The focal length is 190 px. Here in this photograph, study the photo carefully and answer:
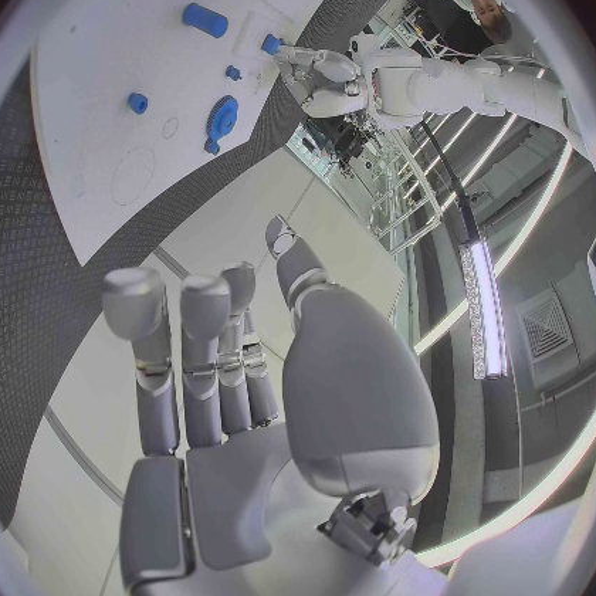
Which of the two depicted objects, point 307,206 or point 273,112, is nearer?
point 273,112

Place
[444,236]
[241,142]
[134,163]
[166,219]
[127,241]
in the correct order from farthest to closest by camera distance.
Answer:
1. [444,236]
2. [241,142]
3. [166,219]
4. [127,241]
5. [134,163]

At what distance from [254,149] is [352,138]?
1624 millimetres

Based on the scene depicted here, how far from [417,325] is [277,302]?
1.594 m

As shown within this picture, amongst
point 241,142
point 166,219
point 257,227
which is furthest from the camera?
point 257,227

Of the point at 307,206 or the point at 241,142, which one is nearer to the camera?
the point at 241,142

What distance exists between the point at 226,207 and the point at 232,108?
92.5 cm

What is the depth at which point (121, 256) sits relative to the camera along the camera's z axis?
21.0cm

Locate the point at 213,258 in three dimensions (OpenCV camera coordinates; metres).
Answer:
(-0.492, -0.188, 1.039)

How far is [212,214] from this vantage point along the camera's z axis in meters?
1.034

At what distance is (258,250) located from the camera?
1.115m

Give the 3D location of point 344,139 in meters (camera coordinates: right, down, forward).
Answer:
(0.469, -1.246, 1.619)

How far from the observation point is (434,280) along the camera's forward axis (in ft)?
6.514

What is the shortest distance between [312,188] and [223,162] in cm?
90.5

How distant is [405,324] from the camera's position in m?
1.991

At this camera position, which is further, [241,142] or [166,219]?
[241,142]

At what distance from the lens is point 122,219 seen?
17.5cm

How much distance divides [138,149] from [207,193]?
271 mm

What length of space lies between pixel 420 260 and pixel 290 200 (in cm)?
196.7

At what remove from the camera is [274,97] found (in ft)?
1.103

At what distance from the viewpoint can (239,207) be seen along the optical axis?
1.085m

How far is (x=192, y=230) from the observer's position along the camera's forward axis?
989 mm

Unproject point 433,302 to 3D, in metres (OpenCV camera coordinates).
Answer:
(1.566, 0.027, 1.895)
